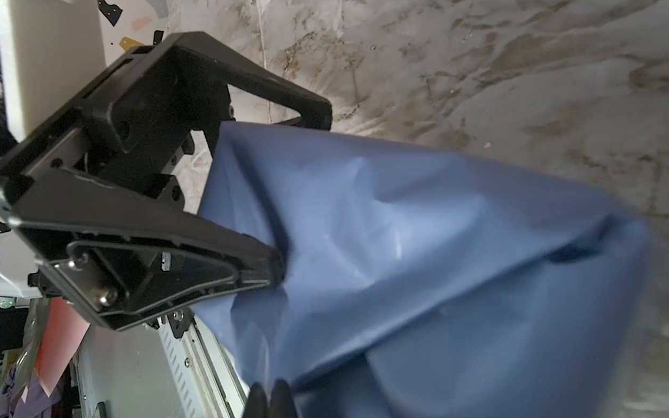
Operator: What's the depth of the spot at (348, 102) in this frame? (in millimetres) Return JSON.
Robot: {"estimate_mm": 267}
Operator: What's the range from the camera to the spot at (543, 65)? (in millimetres) Return JSON.
Robot: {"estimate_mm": 190}
Operator: For this image, is the camera closer to the spot at (208, 26) or not, when compared with the spot at (23, 393)? Return JSON.
Robot: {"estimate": true}
Operator: How much distance separates the camera from the spot at (278, 192)? (in millimetres) Return JSON.
Robot: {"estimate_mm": 113}
Operator: What is the distance between the camera and the spot at (312, 295)? (in millimetres) Return JSON.
Robot: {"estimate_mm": 100}
